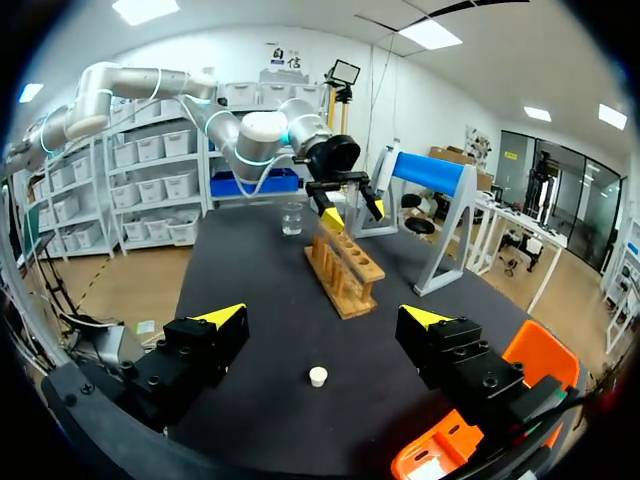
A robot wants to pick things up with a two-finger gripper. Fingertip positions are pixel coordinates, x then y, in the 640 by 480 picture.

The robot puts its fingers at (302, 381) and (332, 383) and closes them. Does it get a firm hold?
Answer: Yes

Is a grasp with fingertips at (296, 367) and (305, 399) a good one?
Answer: No

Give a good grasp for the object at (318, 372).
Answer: [[302, 379], [333, 380]]

